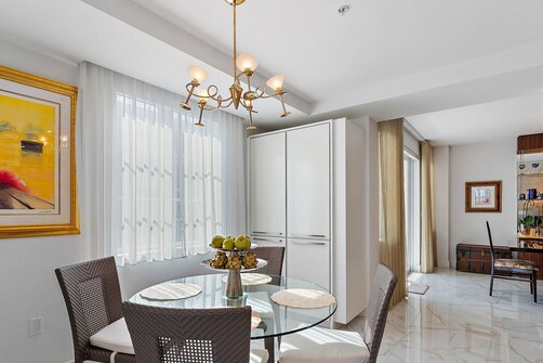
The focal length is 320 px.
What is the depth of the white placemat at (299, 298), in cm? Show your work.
Edges: (270, 298), (335, 298)
True span ~ 38.7 cm
Span in the image = 335 - 270 = 65 px
Distance from the camera = focal length * true span / span in the image = 320 * 38.7 / 65 = 190.5 cm
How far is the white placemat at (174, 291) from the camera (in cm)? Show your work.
Edges: (139, 293), (201, 289)
True span ~ 40.0 cm
Span in the image = sqrt((201 - 139)**2 + (293 - 289)**2) = 62 px
Distance from the camera = focal length * true span / span in the image = 320 * 40.0 / 62 = 206.5 cm
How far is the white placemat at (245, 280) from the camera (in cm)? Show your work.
Edges: (221, 279), (272, 279)
True span ~ 37.0 cm
Span in the image = 272 - 221 = 51 px
Distance from the camera = focal length * true span / span in the image = 320 * 37.0 / 51 = 232.2 cm
